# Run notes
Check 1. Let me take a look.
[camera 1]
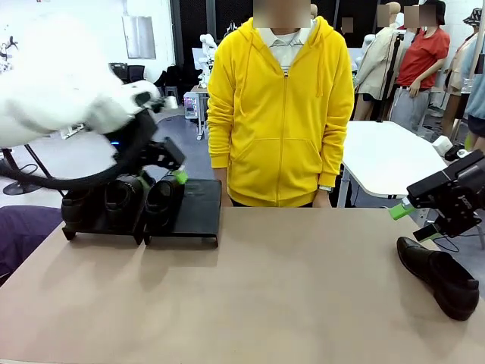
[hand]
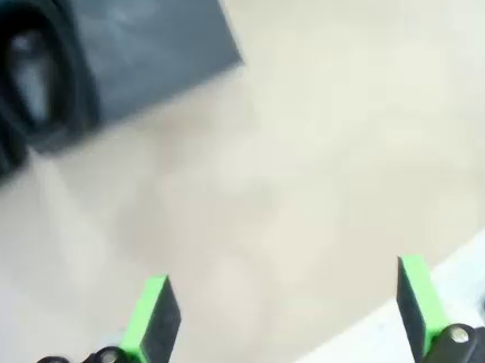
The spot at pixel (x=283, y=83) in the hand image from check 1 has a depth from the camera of 440 mm.
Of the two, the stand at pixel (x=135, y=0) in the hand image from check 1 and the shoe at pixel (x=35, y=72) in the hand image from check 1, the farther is the stand.
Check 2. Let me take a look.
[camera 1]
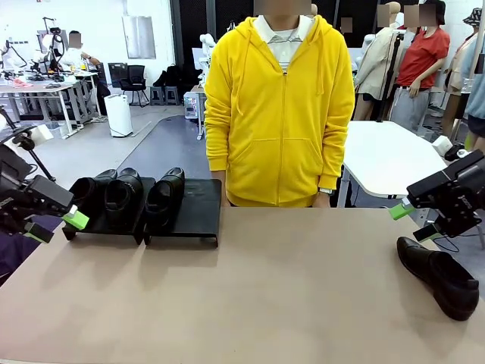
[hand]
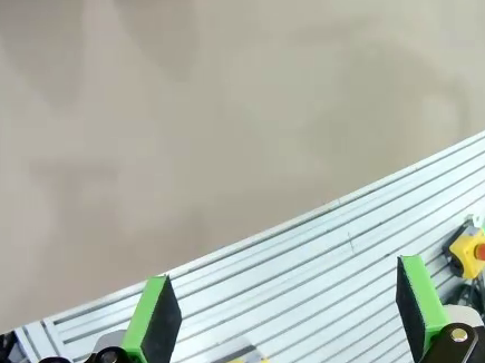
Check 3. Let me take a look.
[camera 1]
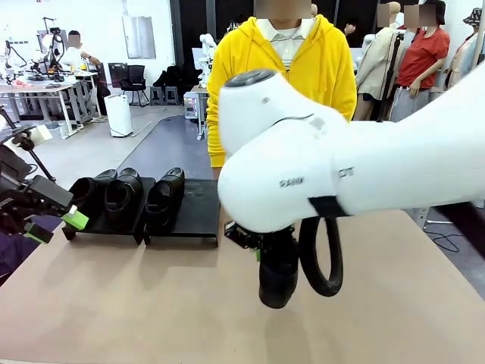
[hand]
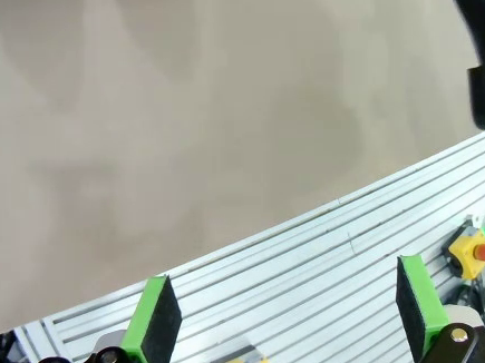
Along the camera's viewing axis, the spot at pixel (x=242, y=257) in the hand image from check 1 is 439 mm out.
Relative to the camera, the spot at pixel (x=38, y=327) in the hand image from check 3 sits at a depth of 487 mm.
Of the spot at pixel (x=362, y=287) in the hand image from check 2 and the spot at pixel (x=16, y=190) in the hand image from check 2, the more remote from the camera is the spot at pixel (x=362, y=287) in the hand image from check 2.
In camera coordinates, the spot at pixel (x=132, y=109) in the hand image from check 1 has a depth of 355 mm.
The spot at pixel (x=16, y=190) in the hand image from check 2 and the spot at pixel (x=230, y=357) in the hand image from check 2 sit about 396 mm from each other.
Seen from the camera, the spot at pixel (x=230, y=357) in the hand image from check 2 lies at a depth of 581 mm.
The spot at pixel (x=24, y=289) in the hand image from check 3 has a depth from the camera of 358 mm.
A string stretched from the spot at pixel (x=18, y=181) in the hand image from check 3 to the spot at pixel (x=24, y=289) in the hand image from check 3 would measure 107 mm.
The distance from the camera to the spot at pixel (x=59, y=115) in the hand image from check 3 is 368 mm.
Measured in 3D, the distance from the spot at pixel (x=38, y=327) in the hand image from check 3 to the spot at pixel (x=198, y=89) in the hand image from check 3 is 386 mm.
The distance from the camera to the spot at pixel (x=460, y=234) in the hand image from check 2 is 739 mm.
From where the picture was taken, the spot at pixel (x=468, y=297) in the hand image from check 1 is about 649 mm away.
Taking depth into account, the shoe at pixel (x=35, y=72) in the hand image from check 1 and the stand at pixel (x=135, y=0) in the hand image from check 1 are 122 mm apart.
